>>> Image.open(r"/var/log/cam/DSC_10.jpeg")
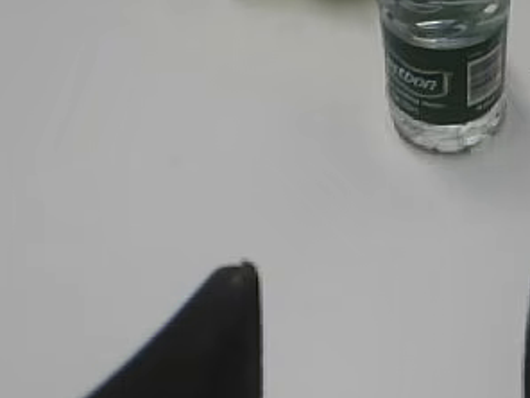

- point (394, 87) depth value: 402 mm
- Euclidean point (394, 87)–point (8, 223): 199 mm
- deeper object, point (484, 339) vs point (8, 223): point (8, 223)
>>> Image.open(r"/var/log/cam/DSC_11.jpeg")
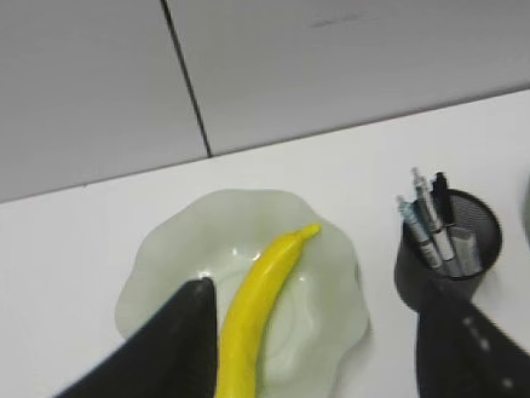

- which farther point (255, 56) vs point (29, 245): point (29, 245)
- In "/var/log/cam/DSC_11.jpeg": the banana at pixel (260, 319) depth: 529 mm
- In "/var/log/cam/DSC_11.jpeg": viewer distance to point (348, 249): 533 mm
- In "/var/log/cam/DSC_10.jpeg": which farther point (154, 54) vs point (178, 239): point (154, 54)
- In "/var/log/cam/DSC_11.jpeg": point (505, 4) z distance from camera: 549 mm
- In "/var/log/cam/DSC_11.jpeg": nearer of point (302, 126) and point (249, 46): point (249, 46)
